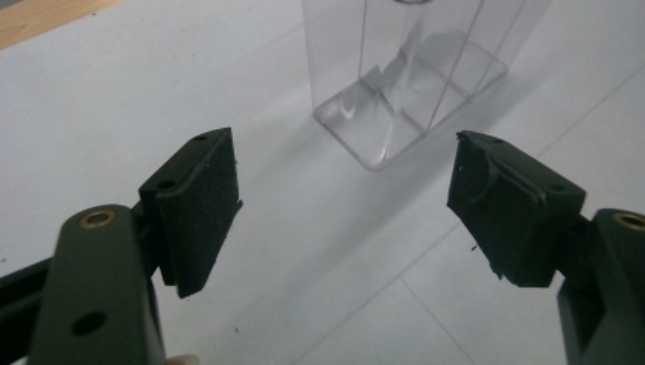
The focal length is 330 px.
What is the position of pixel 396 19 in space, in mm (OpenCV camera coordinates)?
(26, -59, 117)

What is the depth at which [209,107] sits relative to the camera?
8.23 inches

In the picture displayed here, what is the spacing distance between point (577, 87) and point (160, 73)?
10.71 inches

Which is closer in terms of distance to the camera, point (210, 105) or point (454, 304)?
point (454, 304)

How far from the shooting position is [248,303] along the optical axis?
0.153 m

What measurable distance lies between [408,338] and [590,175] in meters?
0.134

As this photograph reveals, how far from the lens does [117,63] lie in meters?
0.230

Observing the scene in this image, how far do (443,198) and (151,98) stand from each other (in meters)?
0.191

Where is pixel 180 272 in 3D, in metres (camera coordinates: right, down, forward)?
(-0.035, 0.022, 0.080)

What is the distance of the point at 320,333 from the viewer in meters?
0.146

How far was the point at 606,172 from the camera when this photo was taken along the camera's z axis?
0.582 ft

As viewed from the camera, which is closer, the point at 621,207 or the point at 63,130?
the point at 621,207

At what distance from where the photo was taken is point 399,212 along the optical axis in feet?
0.565

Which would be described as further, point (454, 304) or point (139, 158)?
point (139, 158)

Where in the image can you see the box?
[411,84]

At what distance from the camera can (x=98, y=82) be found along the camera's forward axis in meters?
0.222

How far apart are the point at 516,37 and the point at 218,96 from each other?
0.184 metres

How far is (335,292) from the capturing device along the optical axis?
0.154 metres
